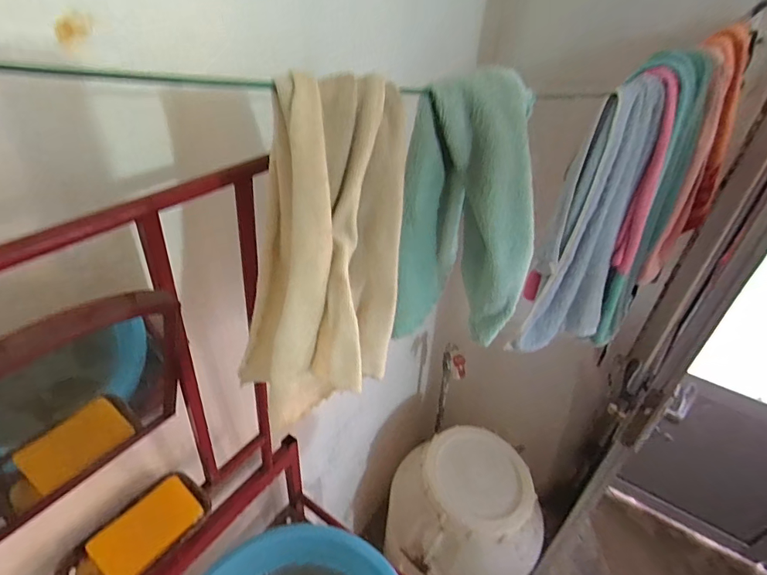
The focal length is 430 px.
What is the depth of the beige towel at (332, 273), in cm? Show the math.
Endpoints: (337, 75), (294, 423)
Actual span ≈ 25.4 cm
Apparent span = √((337 - 294)² + (423 - 75)²) = 351 px
Depth = focal length · actual span / apparent span = 430 · 25.4 / 351 = 31.1 cm
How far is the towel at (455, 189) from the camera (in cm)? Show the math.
Endpoints: (498, 66), (476, 343)
Actual span ≈ 26.1 cm
Apparent span = √((498 - 476)² + (343 - 66)²) = 278 px
Depth = focal length · actual span / apparent span = 430 · 26.1 / 278 = 40.4 cm
